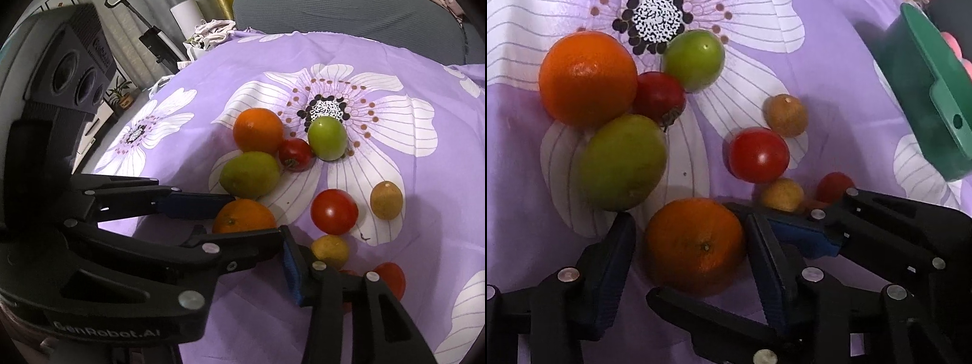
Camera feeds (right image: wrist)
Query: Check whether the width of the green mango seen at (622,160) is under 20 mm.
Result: No
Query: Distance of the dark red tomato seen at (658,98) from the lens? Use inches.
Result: The depth is 5.5 in.
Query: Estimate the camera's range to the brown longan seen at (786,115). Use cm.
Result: Its depth is about 16.7 cm.
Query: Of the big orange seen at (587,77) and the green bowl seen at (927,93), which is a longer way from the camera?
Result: It's the green bowl.
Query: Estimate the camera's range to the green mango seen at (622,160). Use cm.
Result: That's 10.8 cm.
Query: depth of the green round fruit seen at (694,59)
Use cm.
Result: Close to 14.2 cm.
